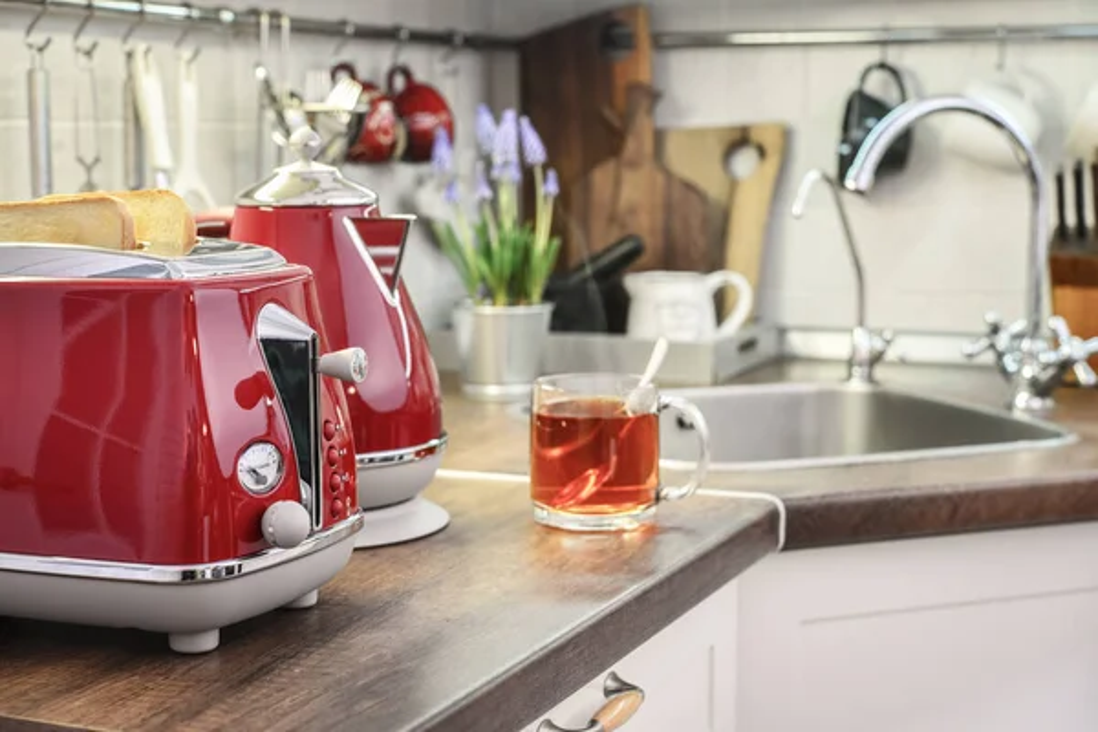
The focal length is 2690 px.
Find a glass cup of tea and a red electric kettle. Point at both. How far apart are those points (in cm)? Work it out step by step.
Glass cup of tea: pixel (602, 451), depth ≈ 185.6 cm
Red electric kettle: pixel (363, 322), depth ≈ 180.4 cm
Gap across the image ≈ 18.4 cm
Depth gap = 185.6 − 180.4 = 5.2 cm
Straight-line distance = √(gap across the image² + depth gap²) = √(18.4² + 5.2²) = 19.1 cm
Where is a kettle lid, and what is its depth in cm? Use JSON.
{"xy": [306, 180], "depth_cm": 181.7}
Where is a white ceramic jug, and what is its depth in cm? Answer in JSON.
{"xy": [685, 304], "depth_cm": 262.2}
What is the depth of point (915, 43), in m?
2.70
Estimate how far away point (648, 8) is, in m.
2.81
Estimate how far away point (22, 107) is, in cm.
209.4
